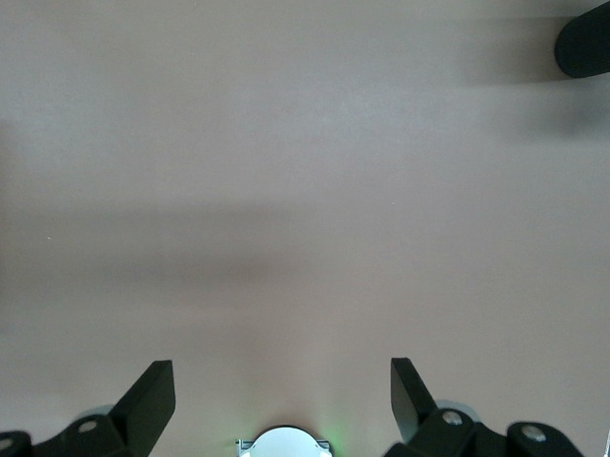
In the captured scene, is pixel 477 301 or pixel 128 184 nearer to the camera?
pixel 128 184

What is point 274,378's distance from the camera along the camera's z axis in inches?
28.32

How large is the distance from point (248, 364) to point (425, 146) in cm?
51.9

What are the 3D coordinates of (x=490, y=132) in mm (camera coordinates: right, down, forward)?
(313, -166, 626)

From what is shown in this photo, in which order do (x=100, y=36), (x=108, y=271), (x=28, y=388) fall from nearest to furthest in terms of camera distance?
(x=100, y=36) < (x=108, y=271) < (x=28, y=388)

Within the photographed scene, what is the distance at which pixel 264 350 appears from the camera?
70.6cm

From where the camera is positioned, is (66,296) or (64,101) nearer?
(64,101)

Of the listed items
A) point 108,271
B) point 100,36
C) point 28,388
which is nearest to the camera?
point 100,36

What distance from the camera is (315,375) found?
720 mm

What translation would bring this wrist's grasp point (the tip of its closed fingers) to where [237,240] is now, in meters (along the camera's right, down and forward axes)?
(-0.113, -0.041, 0.495)

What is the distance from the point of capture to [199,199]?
25.29 inches

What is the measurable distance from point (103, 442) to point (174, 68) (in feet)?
2.016

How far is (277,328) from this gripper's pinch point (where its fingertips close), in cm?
55.0

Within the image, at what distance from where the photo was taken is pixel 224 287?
0.677 m

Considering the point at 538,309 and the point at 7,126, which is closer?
the point at 7,126

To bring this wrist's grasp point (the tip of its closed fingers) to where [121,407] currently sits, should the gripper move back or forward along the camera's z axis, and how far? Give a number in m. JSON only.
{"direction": "back", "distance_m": 0.049}

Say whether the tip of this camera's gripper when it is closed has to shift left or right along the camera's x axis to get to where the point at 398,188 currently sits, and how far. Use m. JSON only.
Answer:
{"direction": "right", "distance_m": 0.170}

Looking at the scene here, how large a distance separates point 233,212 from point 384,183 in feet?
0.884

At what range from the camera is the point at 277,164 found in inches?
24.87

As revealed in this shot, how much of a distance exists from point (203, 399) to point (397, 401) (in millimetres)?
689

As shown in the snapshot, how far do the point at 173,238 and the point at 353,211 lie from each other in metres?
0.322

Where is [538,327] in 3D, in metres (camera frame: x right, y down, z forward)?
(0.447, 0.188, 0.705)

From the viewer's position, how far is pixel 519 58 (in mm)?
603

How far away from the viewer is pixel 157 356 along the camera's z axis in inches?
27.75

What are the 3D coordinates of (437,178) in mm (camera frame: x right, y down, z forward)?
(226, -90, 641)

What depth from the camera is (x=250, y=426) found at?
0.742 m

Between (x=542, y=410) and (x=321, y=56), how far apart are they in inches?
31.88
